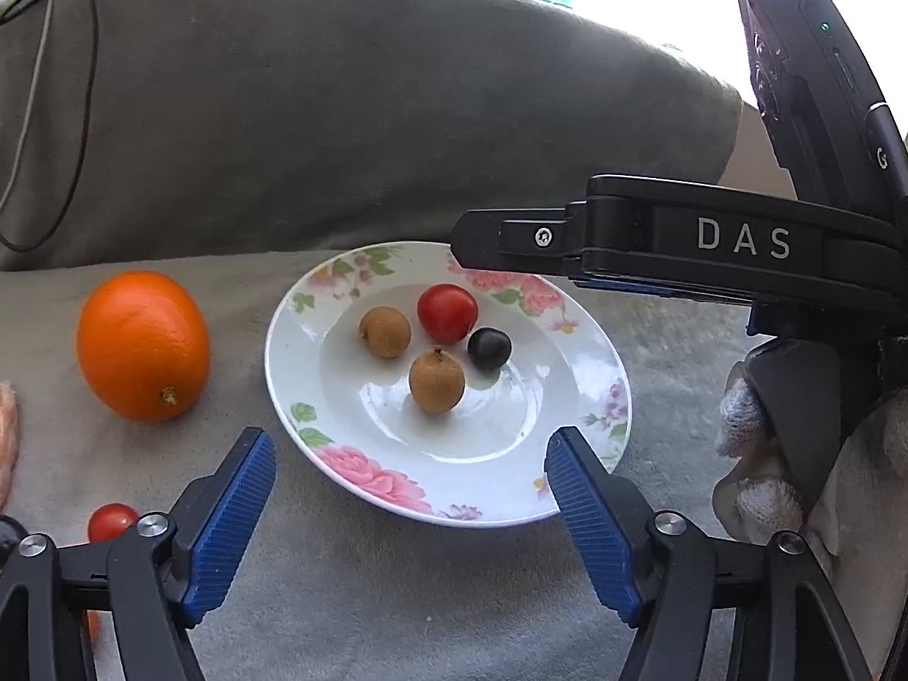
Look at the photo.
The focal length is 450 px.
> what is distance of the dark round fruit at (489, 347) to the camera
Looks like 0.233 meters.
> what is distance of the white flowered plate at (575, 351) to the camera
Looks like 0.238 meters.
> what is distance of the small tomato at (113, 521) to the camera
Looks like 0.127 meters.
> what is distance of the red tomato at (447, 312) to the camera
Looks like 0.239 meters.
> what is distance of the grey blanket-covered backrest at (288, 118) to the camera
Looks like 0.258 meters.
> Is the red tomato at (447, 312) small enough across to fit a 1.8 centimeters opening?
no
